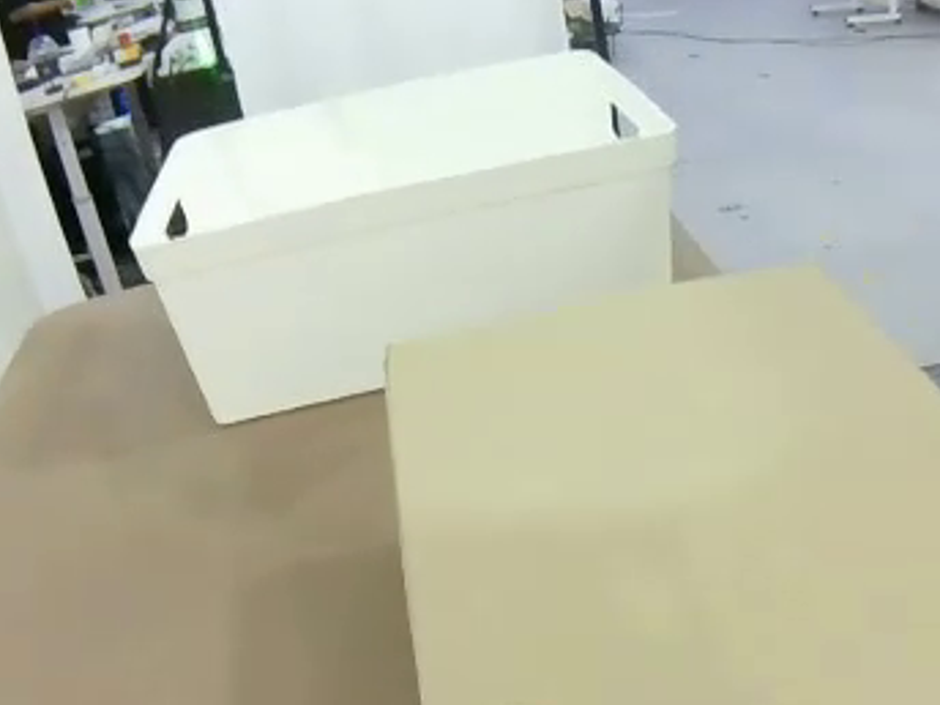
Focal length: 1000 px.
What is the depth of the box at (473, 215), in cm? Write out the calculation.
Physical size ≈ 33.0 cm
Opposite edges: (159, 289), (670, 170)
Size in pixels = √((670 - 159)² + (289 - 170)²) = 525 px
Depth = focal length × physical size / size in pixels = 1000 × 33.0 / 525 = 62.9 cm
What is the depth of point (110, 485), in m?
0.62
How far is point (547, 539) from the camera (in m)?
0.34
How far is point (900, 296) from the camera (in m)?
2.52
